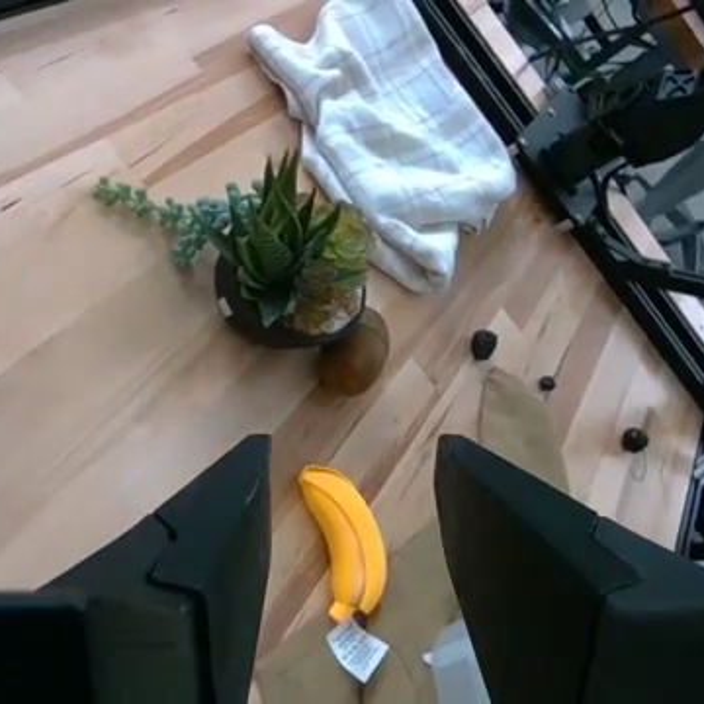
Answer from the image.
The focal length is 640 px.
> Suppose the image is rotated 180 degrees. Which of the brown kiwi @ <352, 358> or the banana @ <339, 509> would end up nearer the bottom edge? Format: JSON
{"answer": "the brown kiwi"}
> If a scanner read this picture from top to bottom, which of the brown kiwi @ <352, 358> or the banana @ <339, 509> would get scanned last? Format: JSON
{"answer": "the banana"}
